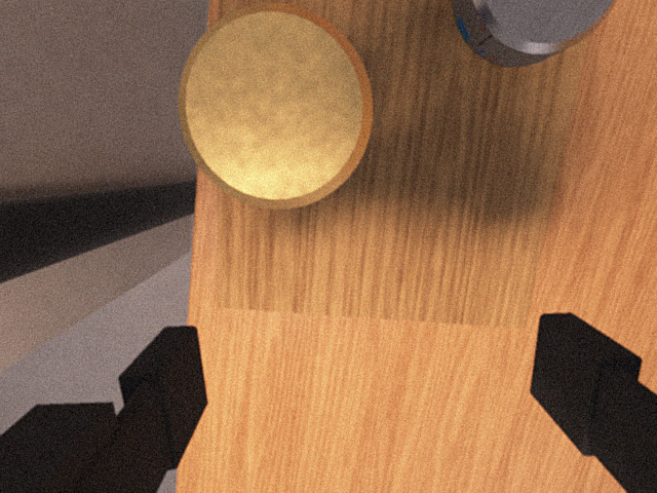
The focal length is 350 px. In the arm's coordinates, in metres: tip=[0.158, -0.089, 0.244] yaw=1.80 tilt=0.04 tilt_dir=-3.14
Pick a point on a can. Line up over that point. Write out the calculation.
Can: at (275, 106)
Spot straight below the gripper: (341, 245)
Error right in the picture: about -0.027 m
Error up in the picture: about 0.075 m
Picture right, in the arm's axes = (cos(yaw), sin(yaw)) = (cos(1.80), sin(1.80)) = (-0.227, 0.974)
Picture up, in the arm's axes = (-sin(yaw), cos(yaw)) = (-0.974, -0.227)
Move = error right * picture right + error up * picture up = -0.027 * (-0.227, 0.974) + 0.075 * (-0.974, -0.227) = (-0.067, -0.043) m
Target = tip + move = (0.158, -0.089) + (-0.067, -0.043) = (0.091, -0.132) m
Distance to move = sqrt((-0.067)^2 + (-0.043)^2) = 0.080 m
Lined up before moving (within 0.02 m)? 0.080 >= 0.02, so no
